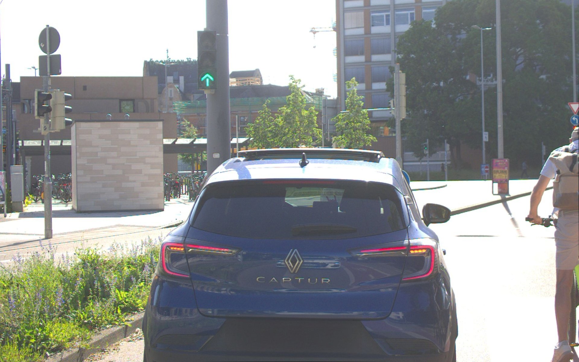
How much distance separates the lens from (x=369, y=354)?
531 centimetres

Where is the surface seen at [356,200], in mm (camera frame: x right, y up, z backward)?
(375, -125, -5646)

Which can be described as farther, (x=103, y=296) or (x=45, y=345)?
(x=103, y=296)

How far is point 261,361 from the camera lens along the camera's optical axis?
537 cm

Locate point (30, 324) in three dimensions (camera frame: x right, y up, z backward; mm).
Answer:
(-2154, -1221, -8647)

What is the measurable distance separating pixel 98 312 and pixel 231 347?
12.5 ft

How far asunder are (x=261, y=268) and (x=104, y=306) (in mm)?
3675

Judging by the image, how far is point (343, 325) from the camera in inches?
210

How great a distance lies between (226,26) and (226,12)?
193mm

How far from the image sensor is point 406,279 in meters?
5.39

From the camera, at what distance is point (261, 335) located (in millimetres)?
5507

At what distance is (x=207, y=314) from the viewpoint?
5.38m

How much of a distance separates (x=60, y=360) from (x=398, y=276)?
3.08 meters

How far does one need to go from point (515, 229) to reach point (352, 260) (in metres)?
17.4

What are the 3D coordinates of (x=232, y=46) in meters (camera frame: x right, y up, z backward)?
(-0.77, 1.80, -14.38)

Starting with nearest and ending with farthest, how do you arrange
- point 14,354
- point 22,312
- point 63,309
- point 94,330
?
point 14,354
point 22,312
point 94,330
point 63,309

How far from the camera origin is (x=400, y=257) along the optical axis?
5.39 metres

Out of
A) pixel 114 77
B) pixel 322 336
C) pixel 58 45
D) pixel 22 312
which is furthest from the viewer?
pixel 114 77

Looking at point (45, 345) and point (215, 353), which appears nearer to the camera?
point (215, 353)

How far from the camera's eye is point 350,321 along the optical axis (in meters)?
5.31

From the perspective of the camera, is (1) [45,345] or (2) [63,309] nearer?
(1) [45,345]

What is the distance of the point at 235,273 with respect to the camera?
5.32 meters

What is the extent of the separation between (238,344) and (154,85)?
65.9 metres
